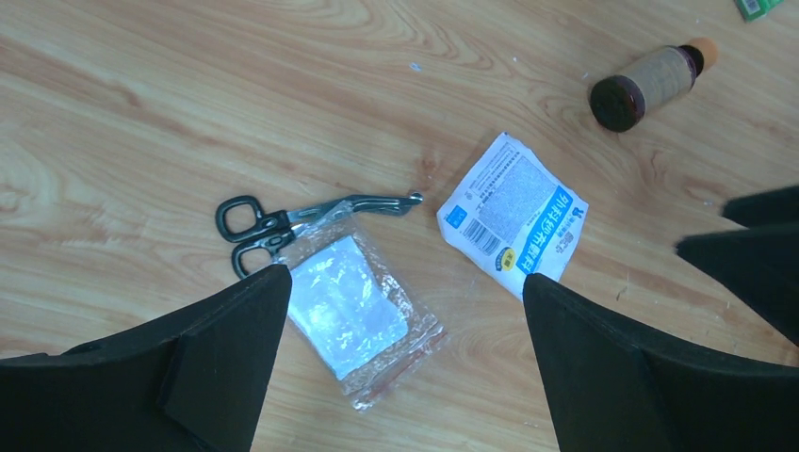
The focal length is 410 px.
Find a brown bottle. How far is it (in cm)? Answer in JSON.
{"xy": [659, 77], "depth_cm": 30.3}
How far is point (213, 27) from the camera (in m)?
0.281
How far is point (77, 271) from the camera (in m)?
0.268
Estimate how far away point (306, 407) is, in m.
0.300
